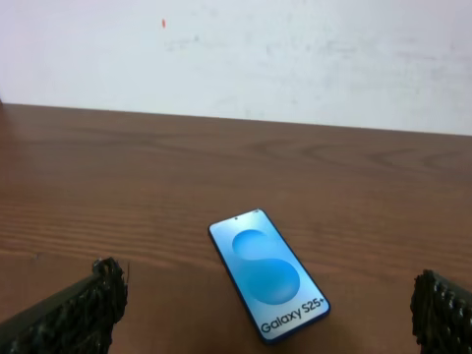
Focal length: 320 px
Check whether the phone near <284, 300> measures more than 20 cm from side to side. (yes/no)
No
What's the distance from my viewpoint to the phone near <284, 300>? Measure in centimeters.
31.3 cm
